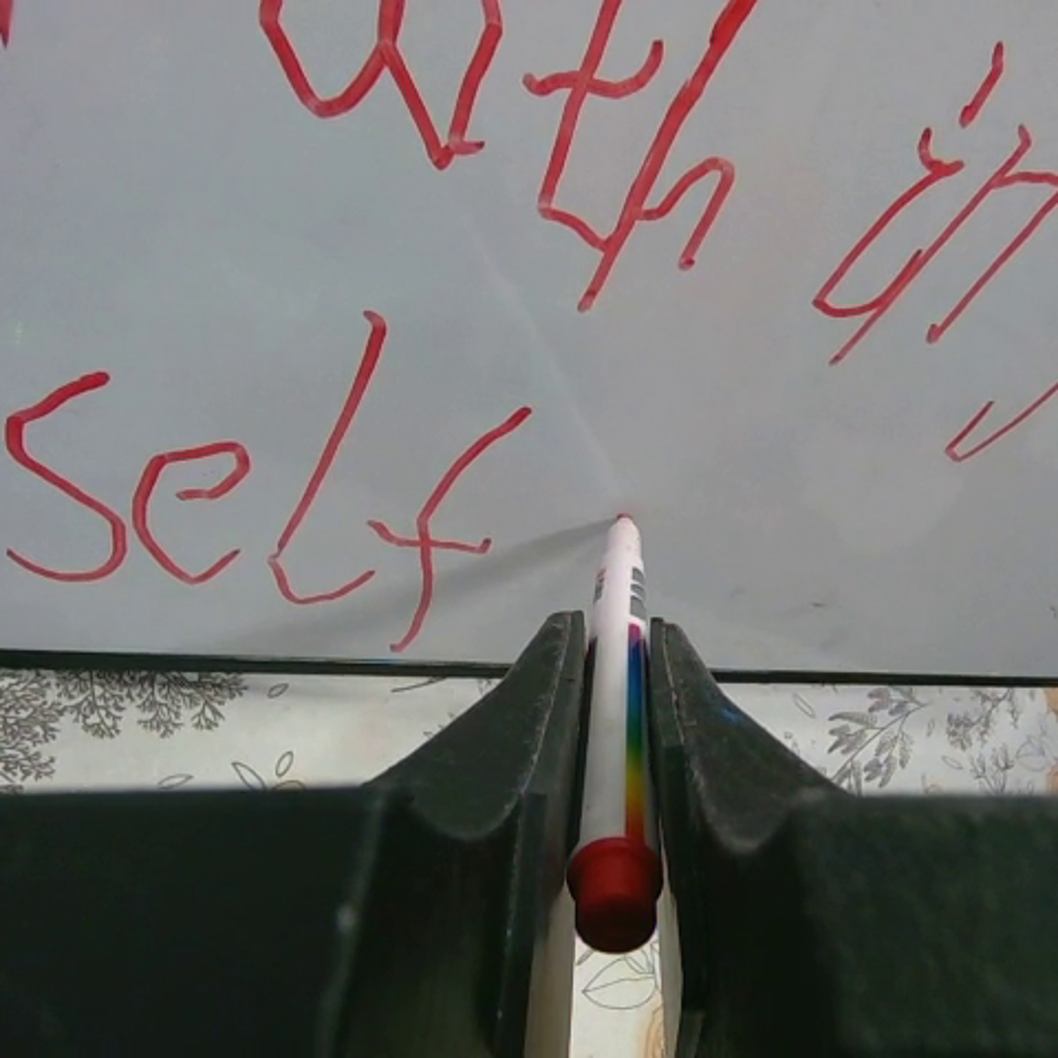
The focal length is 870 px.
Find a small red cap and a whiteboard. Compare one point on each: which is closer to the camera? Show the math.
Small red cap: at (616, 876), depth ≈ 8.7 cm
Whiteboard: at (935, 314), depth ≈ 19.8 cm
Compare the depths: 8.7 < 19.8
Closer: small red cap
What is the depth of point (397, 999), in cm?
4.1
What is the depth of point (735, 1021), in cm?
5.9
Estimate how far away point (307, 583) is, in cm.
20.1
